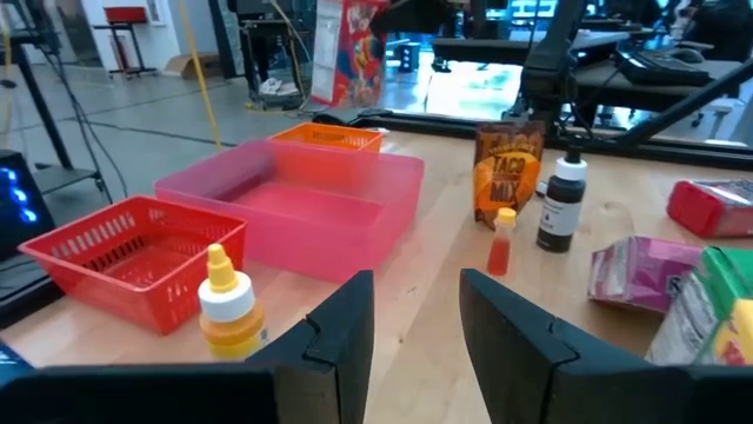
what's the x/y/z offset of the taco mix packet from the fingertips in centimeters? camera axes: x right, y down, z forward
(12.9, -10.0, 29.9)
